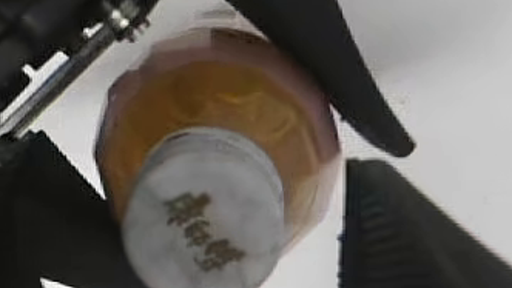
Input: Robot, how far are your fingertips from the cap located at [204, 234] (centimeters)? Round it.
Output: Around 2 cm, I'd say.
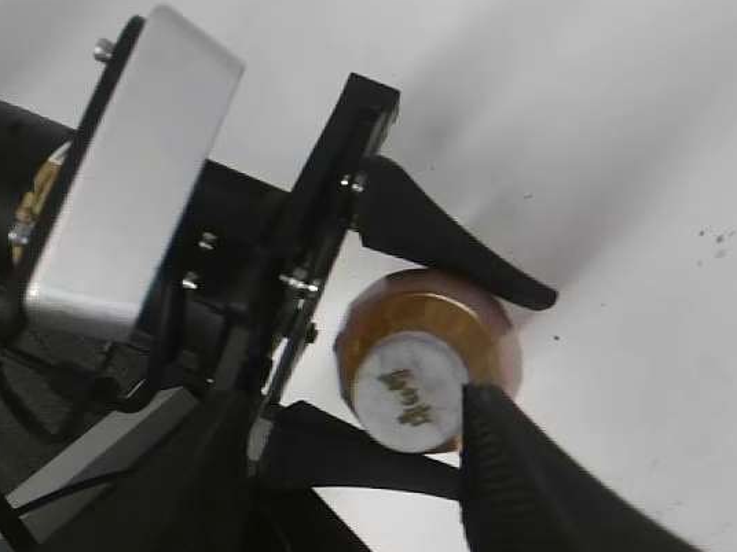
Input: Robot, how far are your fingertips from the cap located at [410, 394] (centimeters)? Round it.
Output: Around 5 cm, I'd say.
